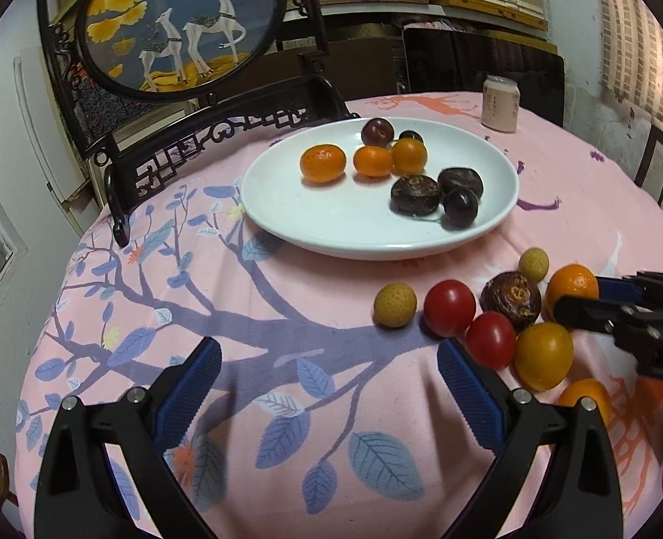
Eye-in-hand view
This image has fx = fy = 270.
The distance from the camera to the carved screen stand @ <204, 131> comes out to 327 millimeters.
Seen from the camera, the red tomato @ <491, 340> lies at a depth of 112 millimeters.
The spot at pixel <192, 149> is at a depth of 330 millimeters.
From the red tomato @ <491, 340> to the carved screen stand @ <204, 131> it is 410 millimeters.
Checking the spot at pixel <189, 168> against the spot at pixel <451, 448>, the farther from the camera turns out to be the spot at pixel <189, 168>.
